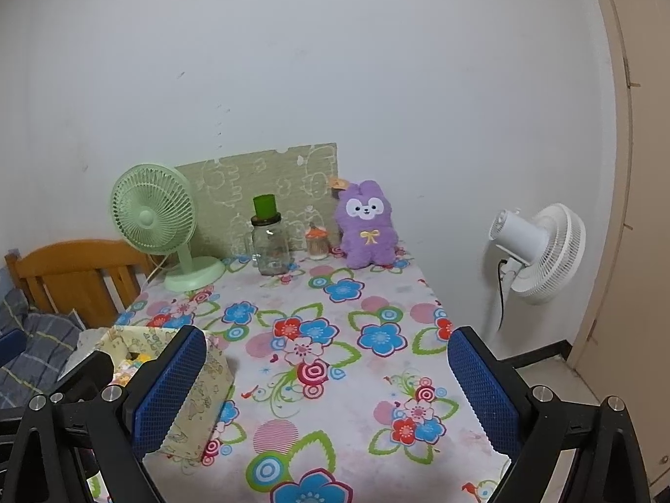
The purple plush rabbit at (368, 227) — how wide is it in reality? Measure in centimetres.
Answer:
12.6 cm
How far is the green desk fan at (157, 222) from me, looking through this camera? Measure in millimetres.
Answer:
573 mm
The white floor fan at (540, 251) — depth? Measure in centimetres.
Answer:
64.3 cm
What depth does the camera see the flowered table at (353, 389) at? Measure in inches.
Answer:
14.9 in
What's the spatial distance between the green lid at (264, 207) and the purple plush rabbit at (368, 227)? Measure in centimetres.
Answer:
24.2 cm
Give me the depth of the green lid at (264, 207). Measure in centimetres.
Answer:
67.1 cm
